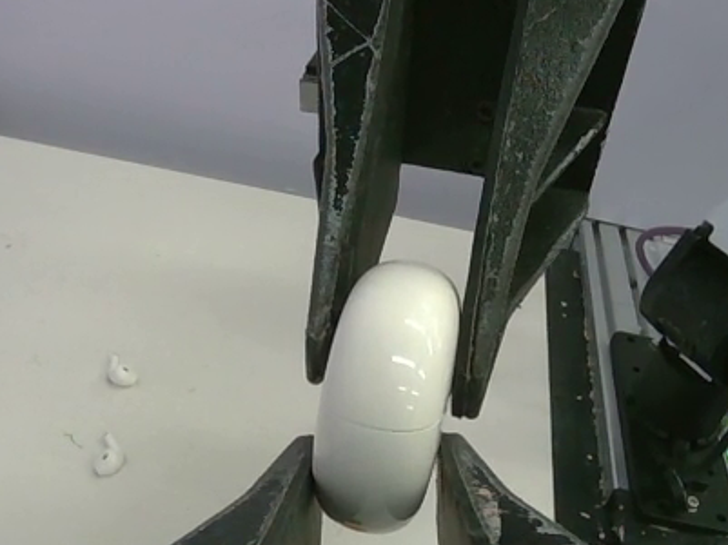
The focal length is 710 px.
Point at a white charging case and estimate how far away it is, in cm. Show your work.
Pixel: (389, 355)
Endpoints: (355, 530), (413, 262)
Size in the image = √((413 − 355)² + (530 − 262)²) = 274 px
True size ≈ 4.5 cm
Depth = focal length × true size ÷ size in the image = 710 × 4.5 ÷ 274 = 11.7 cm
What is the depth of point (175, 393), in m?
0.483
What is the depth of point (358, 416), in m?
0.108
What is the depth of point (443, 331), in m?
0.114
